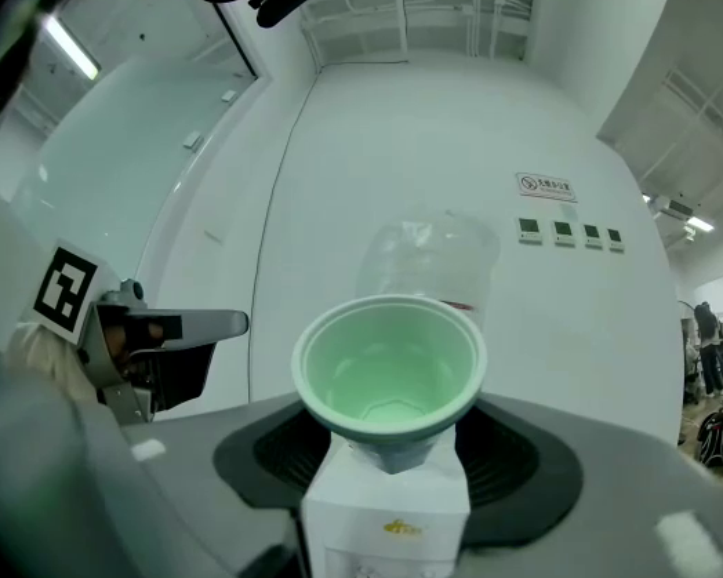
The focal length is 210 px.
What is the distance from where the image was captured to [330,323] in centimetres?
10.5

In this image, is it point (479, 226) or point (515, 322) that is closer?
point (479, 226)

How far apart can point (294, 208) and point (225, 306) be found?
1.496 feet

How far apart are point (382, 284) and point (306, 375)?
11.38 inches

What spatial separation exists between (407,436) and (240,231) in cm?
97.5

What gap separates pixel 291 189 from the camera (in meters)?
0.825

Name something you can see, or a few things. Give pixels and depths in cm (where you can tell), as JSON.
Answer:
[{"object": "cup", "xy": [388, 371], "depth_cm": 11.1}, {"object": "dispenser", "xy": [388, 523]}]

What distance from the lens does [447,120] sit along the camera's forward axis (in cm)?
78.7

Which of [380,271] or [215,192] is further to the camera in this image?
[215,192]

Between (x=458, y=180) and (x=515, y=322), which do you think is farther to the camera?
(x=458, y=180)

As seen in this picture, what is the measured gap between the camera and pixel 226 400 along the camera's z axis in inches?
24.97

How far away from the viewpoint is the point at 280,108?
1013 millimetres

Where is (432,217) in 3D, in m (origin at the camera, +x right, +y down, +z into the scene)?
(0.130, -0.135, 0.361)

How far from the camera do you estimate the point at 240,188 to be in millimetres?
878

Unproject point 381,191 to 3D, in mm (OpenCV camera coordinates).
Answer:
(67, -362, 723)

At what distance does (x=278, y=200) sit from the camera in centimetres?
82.4

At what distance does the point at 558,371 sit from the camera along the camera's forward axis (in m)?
0.425

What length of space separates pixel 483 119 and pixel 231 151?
4.005 feet
